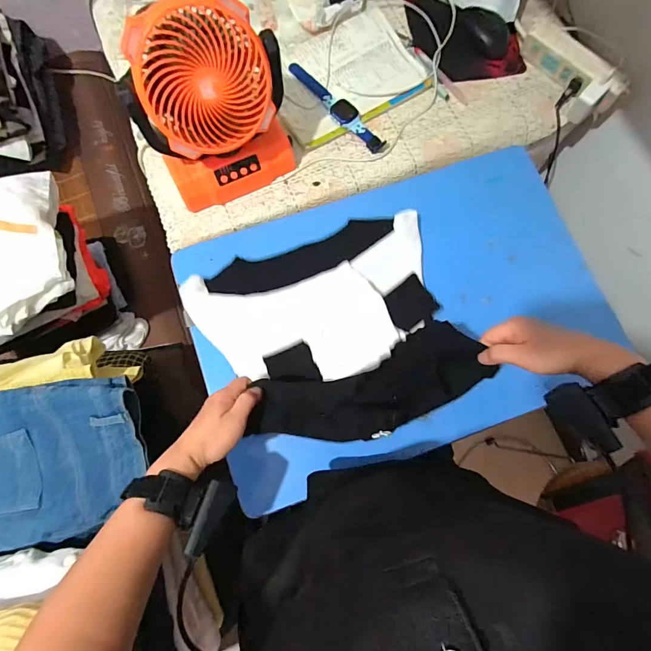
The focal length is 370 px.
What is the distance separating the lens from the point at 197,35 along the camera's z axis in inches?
16.36

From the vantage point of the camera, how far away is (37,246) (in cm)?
57.4

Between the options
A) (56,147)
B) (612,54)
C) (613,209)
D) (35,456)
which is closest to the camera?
(35,456)

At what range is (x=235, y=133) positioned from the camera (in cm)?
50.0

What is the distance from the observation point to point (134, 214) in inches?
38.80

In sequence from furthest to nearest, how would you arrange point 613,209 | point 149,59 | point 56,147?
point 56,147
point 613,209
point 149,59

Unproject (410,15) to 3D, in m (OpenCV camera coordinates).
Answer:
(0.160, -0.582, 0.709)

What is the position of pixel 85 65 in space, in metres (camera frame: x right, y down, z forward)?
(-0.680, -0.738, 1.079)

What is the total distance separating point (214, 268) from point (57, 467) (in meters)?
0.320

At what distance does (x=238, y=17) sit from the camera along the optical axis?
1.388 ft

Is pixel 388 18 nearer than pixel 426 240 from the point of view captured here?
No

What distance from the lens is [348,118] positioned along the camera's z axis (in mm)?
637

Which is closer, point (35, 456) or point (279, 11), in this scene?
point (35, 456)

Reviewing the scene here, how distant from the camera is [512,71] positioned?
687 mm

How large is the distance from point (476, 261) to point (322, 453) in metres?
0.366

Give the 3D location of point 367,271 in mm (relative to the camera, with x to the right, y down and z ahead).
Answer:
(62, -80, 551)

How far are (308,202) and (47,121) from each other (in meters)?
0.800

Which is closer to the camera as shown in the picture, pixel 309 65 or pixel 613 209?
pixel 309 65

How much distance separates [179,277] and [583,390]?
51.9 centimetres

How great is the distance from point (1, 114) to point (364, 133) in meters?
0.759

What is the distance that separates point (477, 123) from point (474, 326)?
37.5 cm

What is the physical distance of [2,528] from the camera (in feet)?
1.522

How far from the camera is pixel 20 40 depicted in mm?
902
